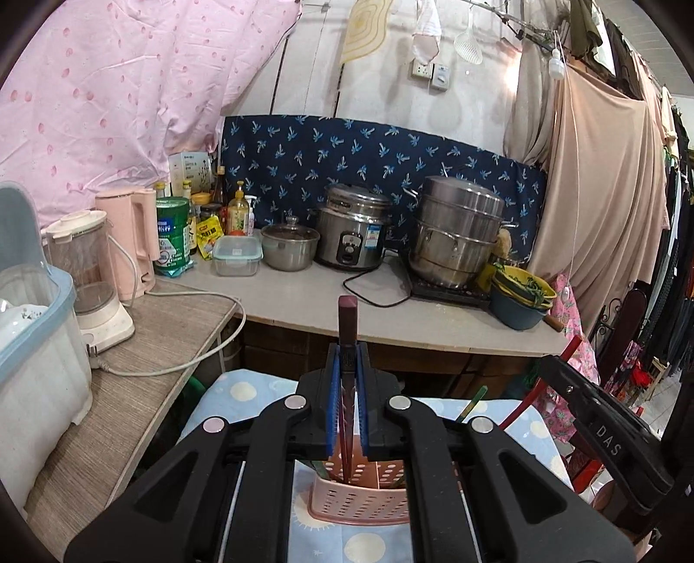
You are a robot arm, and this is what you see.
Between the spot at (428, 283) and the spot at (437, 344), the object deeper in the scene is the spot at (428, 283).
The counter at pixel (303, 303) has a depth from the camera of 65.7 centimetres.
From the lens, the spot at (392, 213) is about 106.3 centimetres away.
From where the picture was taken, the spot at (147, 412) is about 25.6 centimetres away.
